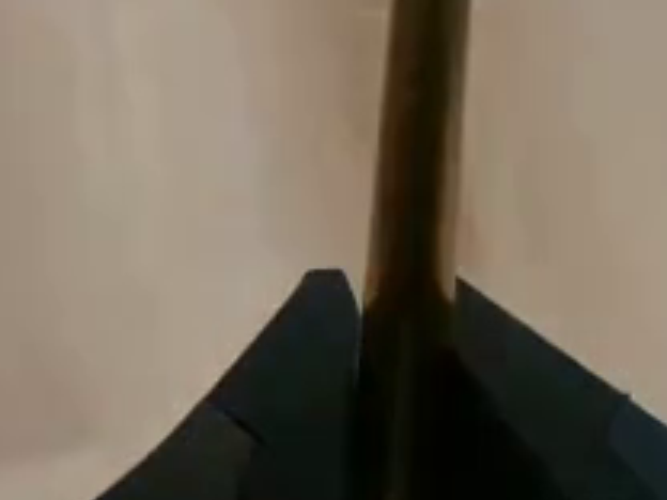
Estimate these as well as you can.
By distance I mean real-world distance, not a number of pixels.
- range point (x=242, y=270) to point (x=517, y=46): 8.9 cm
- point (x=517, y=46) or point (x=197, y=498) in front: Point (x=197, y=498)
- point-to-point distance point (x=197, y=498)–point (x=43, y=97): 21.2 cm
- closer one (point (x=242, y=270), point (x=335, y=479)): Point (x=335, y=479)
- point (x=658, y=33) distance from lens: 26.0 cm
- depth at point (x=245, y=142): 25.3 cm
- point (x=335, y=479) distance from point (x=245, y=142): 19.2 cm
- measured depth of point (x=43, y=97): 25.8 cm
